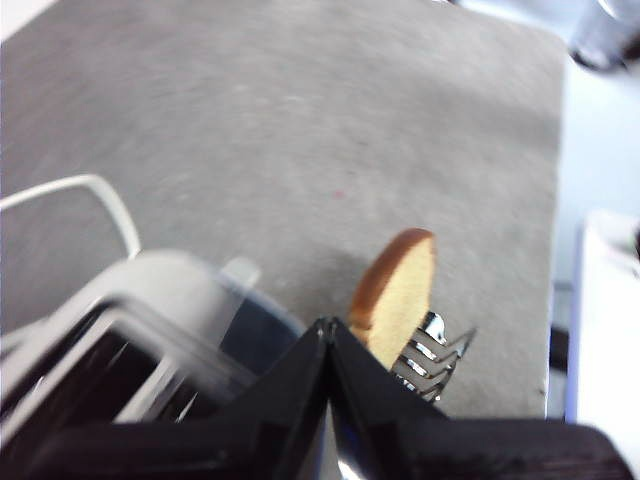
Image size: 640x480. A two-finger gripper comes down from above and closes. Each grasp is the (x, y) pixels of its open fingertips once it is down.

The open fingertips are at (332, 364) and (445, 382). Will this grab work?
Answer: No

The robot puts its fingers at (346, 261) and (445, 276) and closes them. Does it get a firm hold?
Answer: Yes

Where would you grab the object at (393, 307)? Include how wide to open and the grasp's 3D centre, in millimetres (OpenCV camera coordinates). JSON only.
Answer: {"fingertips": [[342, 262], [432, 299]], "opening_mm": 75, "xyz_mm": [46, 31, 355]}

